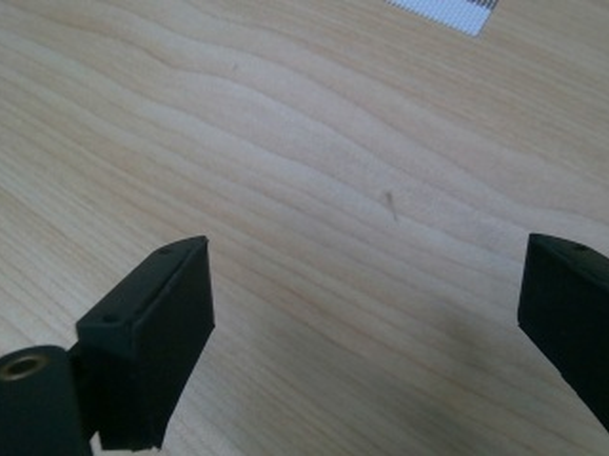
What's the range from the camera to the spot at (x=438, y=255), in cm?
12.4 centimeters
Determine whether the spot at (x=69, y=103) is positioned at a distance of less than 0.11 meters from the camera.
no
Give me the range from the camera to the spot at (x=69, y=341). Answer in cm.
12.5 centimeters
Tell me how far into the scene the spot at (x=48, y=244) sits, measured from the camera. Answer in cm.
13.7 centimeters
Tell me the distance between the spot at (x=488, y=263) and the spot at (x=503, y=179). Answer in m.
0.029 meters
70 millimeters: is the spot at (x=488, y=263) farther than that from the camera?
yes
